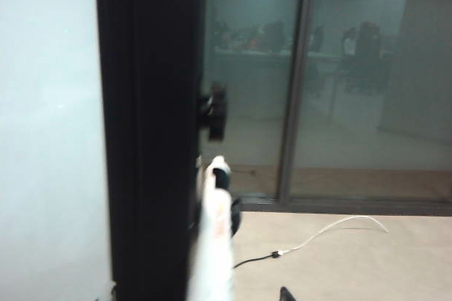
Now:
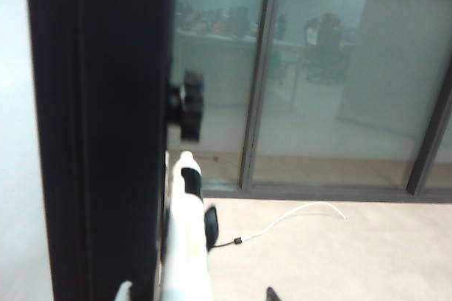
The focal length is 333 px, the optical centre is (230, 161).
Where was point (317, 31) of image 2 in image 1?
[356, 41]
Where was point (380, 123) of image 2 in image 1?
[425, 133]
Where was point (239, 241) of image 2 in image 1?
[277, 255]
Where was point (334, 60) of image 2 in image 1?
[373, 70]
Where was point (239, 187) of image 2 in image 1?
[277, 200]
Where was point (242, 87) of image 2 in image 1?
[278, 100]
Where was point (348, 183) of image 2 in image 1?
[392, 196]
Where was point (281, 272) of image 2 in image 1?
[320, 287]
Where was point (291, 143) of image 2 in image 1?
[329, 155]
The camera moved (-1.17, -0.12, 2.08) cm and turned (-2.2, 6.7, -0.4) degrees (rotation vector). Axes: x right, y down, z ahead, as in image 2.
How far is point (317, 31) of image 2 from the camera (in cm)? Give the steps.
Same point in image 1: (356, 41)
Lens distortion: small
Corrected for the turn = (356, 41) rotated by (2.2, -6.7, 0.4) degrees = (315, 32)
Parallax in x = 315 − 317 = -2 px, too small to triangulate
Depth by eye ≈ 162.6 cm
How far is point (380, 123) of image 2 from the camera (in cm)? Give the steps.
Same point in image 1: (425, 133)
Lens distortion: small
Corrected for the turn = (425, 133) rotated by (2.2, -6.7, 0.4) degrees = (377, 123)
Parallax in x = 377 − 380 = -3 px, too small to triangulate
Depth by eye ≈ 188.3 cm
